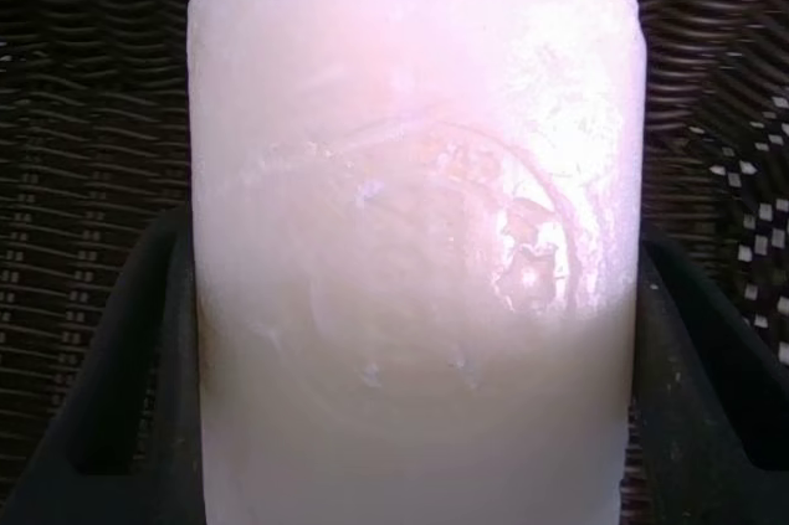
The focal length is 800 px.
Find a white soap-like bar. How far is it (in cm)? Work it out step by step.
Position in the image: (419, 68)
Opposite edges: (196, 260), (636, 260)
Size in the image = 636 - 196 = 440 px
True size: about 6.4 cm
Depth = focal length * true size / size in the image = 800 * 6.4 / 440 = 11.6 cm
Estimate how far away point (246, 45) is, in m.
0.11
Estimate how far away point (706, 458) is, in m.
0.09
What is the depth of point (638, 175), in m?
0.12
